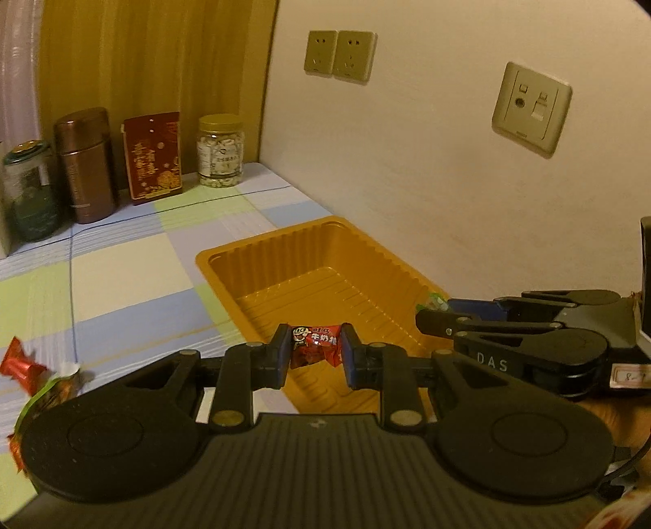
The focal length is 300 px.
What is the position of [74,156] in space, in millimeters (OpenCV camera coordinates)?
(-405, -170, 366)

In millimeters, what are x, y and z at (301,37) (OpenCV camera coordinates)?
(-31, -440, 492)

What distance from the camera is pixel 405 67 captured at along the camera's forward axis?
35.8 centimetres

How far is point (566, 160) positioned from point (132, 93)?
2.288 ft

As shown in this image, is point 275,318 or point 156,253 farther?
point 156,253

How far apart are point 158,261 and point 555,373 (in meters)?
0.45

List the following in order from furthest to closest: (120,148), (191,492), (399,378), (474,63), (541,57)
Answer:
1. (120,148)
2. (474,63)
3. (541,57)
4. (399,378)
5. (191,492)

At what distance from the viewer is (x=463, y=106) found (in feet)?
1.03

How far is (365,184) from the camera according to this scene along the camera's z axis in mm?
490

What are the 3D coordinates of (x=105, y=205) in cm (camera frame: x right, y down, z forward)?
(-38.2, -9.4, 44.8)

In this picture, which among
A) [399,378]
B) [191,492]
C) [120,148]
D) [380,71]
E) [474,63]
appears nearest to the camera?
[191,492]

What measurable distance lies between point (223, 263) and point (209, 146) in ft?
1.05

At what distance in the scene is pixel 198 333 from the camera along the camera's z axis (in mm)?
313

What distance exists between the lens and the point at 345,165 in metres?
0.51

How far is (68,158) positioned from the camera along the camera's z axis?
1.191 ft

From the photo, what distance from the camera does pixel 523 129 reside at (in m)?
0.26

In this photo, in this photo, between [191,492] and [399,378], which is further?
[399,378]

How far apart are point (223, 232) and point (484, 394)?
1.500ft

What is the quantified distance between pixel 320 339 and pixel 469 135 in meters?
0.32

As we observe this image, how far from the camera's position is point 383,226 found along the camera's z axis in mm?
484

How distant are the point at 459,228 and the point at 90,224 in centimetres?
60.0

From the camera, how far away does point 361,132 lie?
0.46 m

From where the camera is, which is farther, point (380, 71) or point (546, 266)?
point (380, 71)
